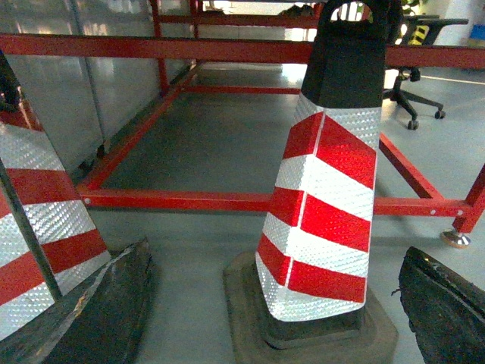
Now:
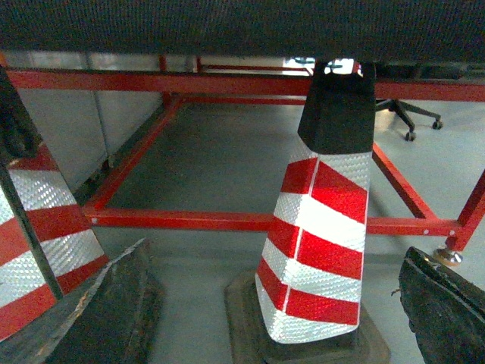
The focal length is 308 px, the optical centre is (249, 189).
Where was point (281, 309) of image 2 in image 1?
[283, 283]
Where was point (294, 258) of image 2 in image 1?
[297, 227]
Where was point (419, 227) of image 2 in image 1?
[425, 207]
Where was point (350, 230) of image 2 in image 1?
[357, 195]
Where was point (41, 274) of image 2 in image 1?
[24, 241]
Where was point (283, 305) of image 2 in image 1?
[286, 280]
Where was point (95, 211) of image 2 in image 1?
[88, 191]
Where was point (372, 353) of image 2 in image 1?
[379, 333]
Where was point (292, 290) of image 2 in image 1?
[295, 262]
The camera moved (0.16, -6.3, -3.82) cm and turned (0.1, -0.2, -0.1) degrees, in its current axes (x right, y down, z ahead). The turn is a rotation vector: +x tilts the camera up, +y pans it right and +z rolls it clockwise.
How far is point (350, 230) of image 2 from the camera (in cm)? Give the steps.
Match in image 1: (357, 195)
Lens distortion: small
Without the rotation = (357, 195) rotated by (-0.1, 0.2, 0.1) degrees = (358, 196)
Parallax in y = 196 - 230 = -34 px
Pixels from centre = 196 - 189 = 7 px
Depth = (focal length * move down - pixels from centre * move ahead) / parallax = (308 * (-6.3) - 7 * (-3.82)) / (-34) = (-1940.4 - (-26.74)) / (-34) = -1913.66 / (-34) = 56.3 cm
